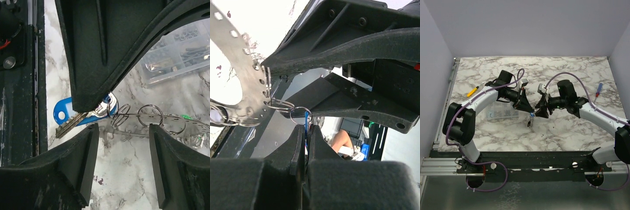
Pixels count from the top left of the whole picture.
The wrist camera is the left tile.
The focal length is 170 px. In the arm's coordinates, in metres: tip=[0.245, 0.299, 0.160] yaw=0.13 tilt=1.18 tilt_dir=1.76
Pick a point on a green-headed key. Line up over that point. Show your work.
Green-headed key: at (185, 117)
Going straight down, the gripper lands at: (139, 144)
Gap right in the picture ≈ 0.078 m
Gap up in the picture ≈ 0.041 m
Picture right, in the arm's axes = (cos(yaw), sin(yaw)) = (cos(0.13), sin(0.13)) = (0.992, 0.130)
Picture up, in the arm's axes = (-sin(yaw), cos(yaw)) = (-0.130, 0.992)
Move = gap right * picture right + gap up * picture up = 0.078 * (0.992, 0.130) + 0.041 * (-0.130, 0.992) = (0.072, 0.051) m
Target = tip + move = (0.245, 0.299) + (0.072, 0.051) = (0.317, 0.350) m
Length of the move = sqrt(0.072^2 + 0.051^2) = 0.088 m
Already lined up (within 0.02 m)? 0.088 >= 0.02, so no
